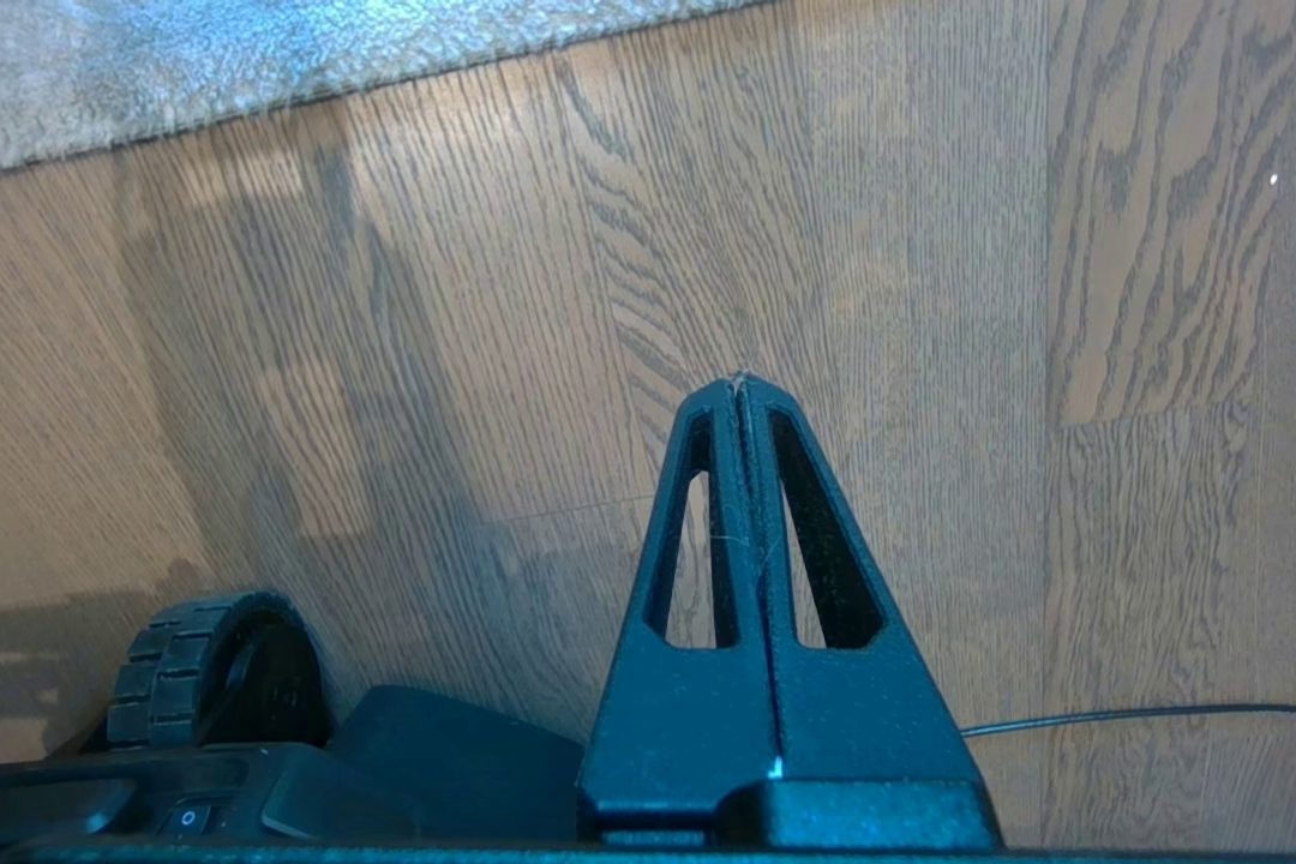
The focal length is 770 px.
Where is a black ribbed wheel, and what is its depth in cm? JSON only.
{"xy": [221, 670], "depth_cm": 46.2}
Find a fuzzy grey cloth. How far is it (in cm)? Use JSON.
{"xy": [45, 79], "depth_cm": 39.8}
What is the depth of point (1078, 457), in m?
0.487
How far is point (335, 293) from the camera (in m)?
0.458
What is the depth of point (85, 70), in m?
0.396
